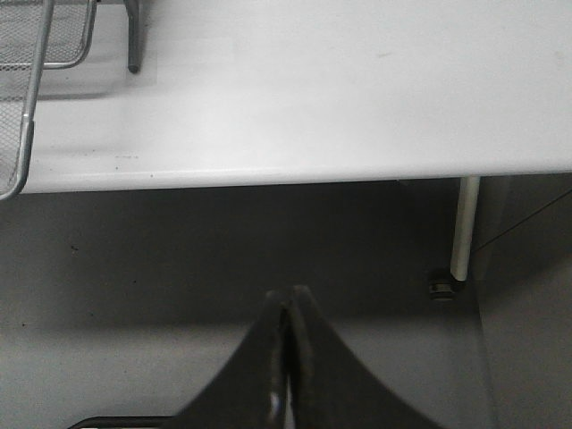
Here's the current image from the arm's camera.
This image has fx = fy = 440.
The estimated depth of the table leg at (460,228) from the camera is 94 cm.
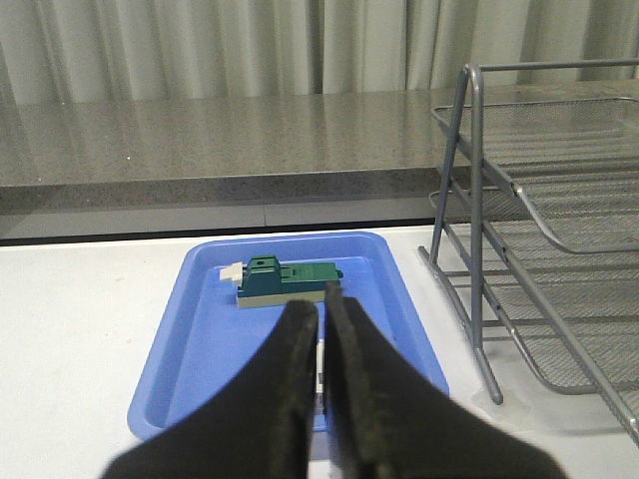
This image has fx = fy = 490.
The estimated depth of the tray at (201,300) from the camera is 58 cm.
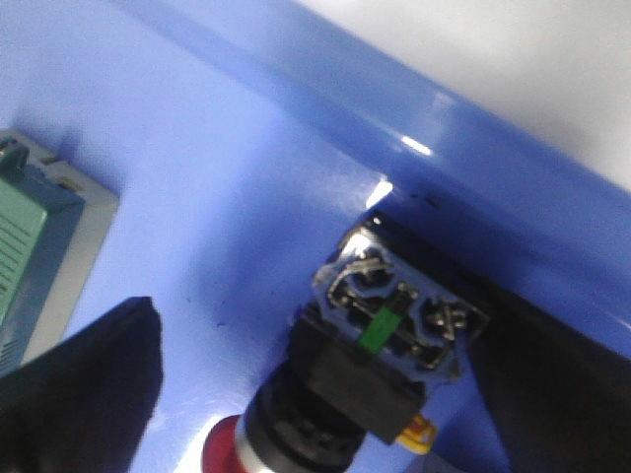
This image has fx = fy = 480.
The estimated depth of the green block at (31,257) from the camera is 13 cm.
